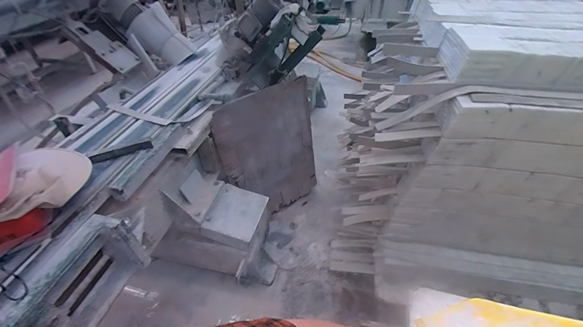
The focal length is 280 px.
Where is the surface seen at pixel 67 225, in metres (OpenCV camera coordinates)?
(-0.620, 0.171, 0.780)

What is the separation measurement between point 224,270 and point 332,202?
2.555ft

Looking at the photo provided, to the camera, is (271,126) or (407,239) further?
(271,126)

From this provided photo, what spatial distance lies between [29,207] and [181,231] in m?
0.63

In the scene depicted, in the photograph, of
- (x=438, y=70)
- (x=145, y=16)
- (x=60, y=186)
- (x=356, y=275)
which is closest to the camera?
(x=60, y=186)

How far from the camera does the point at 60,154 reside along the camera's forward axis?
84.1 centimetres

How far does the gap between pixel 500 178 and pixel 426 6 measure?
836 millimetres

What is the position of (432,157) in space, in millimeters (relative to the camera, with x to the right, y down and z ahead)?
(430, -20, 858)

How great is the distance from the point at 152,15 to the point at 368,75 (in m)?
1.30

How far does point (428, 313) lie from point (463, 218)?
619 millimetres

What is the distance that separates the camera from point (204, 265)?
1386 millimetres

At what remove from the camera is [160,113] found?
1.25m

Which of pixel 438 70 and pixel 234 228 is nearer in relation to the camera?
pixel 438 70

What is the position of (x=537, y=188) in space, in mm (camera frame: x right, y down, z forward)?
(762, 77, 872)

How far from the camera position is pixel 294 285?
1395 mm

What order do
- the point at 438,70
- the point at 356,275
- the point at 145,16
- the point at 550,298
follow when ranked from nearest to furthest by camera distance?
the point at 438,70 < the point at 550,298 < the point at 356,275 < the point at 145,16

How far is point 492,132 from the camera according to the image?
2.541ft

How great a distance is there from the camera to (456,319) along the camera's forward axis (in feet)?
1.71

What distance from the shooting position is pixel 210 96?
53.41 inches

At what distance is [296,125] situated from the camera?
1.54m

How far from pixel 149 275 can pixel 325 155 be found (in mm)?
1378

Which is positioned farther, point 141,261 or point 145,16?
point 145,16

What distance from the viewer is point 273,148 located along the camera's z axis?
4.973 ft
